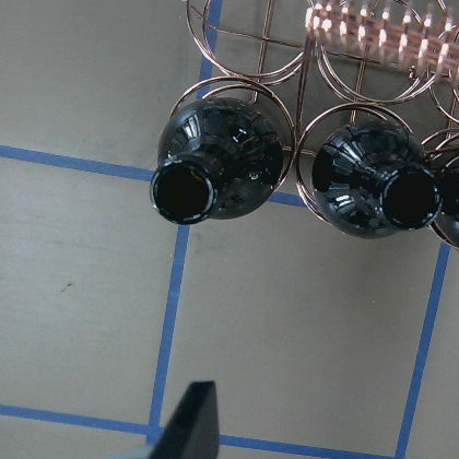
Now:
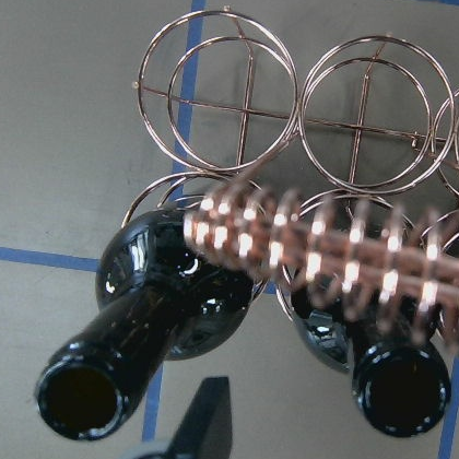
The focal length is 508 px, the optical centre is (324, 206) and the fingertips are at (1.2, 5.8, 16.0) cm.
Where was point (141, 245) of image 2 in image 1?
[193, 124]
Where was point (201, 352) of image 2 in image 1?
[235, 215]
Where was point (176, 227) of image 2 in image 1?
[221, 110]
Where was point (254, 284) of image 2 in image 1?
[281, 164]
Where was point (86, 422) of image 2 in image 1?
[184, 212]
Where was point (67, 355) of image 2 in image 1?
[168, 162]
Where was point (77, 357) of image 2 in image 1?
[176, 162]
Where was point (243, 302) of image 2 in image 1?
[273, 178]
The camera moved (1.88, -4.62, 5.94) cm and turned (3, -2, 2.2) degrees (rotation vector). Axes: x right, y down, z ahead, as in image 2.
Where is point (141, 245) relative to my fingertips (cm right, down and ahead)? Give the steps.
Match in image 1: (193, 124)
Lens distortion: small
Corrected for the turn = (193, 124) rotated by (-3, 2, -2.2) degrees = (210, 156)
Disparity in y = 156 − 245 = -89 px
Pixels from centre = 156 − 206 = -50 px
Depth = (focal length × move down − pixels from centre × move ahead) ÷ disparity = (508 × (-4.62) − (-50) × 5.94) ÷ (-89) = (-2346.96 − (-297)) ÷ (-89) = -2049.96 ÷ (-89) = 23.0 cm
Right of the camera = (x − centre x) × depth ÷ focal length = (141 − 324) × 23.0 ÷ 508 = -8.3 cm
Down from the camera = (y − centre y) × depth ÷ focal length = (245 − 206) × 23.0 ÷ 508 = 1.8 cm
Offset = (right, down, depth) − fingertips = (-8.3, 1.8, 23.0) − (1.2, 5.8, 16.0) = (-9.5, -4.0, 7.0) cm
Would the fingertips close on that exact spot? no
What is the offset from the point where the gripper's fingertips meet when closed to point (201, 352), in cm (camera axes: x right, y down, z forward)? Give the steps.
Match in image 1: (235, 215)
Lens distortion: small
Corrected for the turn = (235, 215) rotated by (-3, 2, -2.2) degrees = (254, 245)
Disparity in y = 245 − 352 = -107 px
Pixels from centre = 245 − 206 = 39 px
Depth = (focal length × move down − pixels from centre × move ahead) ÷ disparity = (508 × (-4.62) − 39 × 5.94) ÷ (-107) = (-2346.96 − 231.66) ÷ (-107) = -2578.62 ÷ (-107) = 24.1 cm
Right of the camera = (x − centre x) × depth ÷ focal length = (201 − 324) × 24.1 ÷ 508 = -5.8 cm
Down from the camera = (y − centre y) × depth ÷ focal length = (352 − 206) × 24.1 ÷ 508 = 6.9 cm
Offset = (right, down, depth) − fingertips = (-5.8, 6.9, 24.1) − (1.2, 5.8, 16.0) = (-7.0, 1.1, 8.1) cm
Would the fingertips close on that exact spot? no
